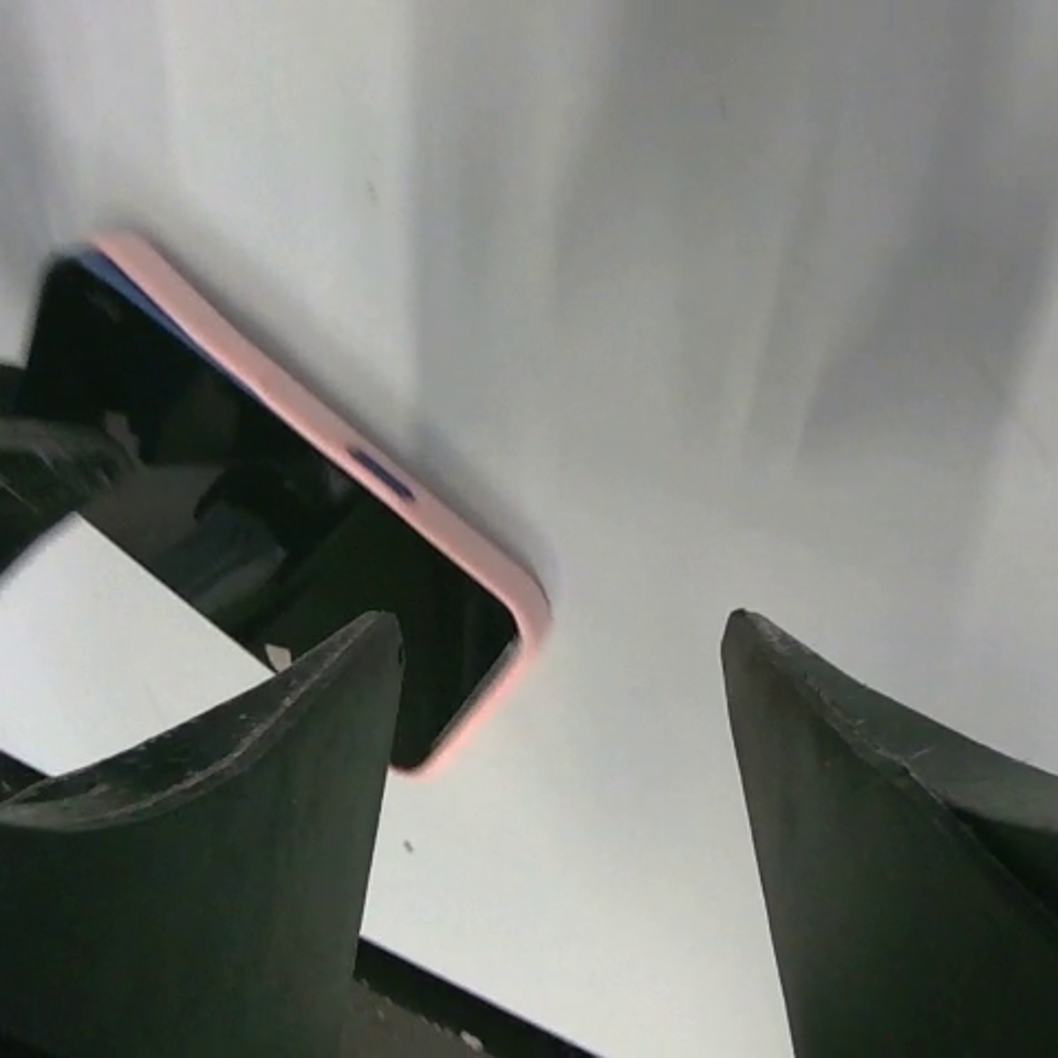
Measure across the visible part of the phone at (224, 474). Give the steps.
Physical size ≈ 15.3 cm
Edge pixels: (37, 313), (491, 704)
Size in the image = √((491 - 37)² + (704 - 313)²) = 599 px
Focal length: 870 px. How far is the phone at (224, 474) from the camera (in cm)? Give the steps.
Depth = focal length × physical size / size in the image = 870 × 15.3 / 599 = 22.2 cm
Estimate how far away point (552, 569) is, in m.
0.196
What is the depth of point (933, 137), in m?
0.131
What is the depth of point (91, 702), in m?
0.312
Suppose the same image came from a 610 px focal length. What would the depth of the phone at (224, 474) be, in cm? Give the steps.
Depth = focal length × physical size / size in the image = 610 × 15.3 / 599 = 15.6 cm
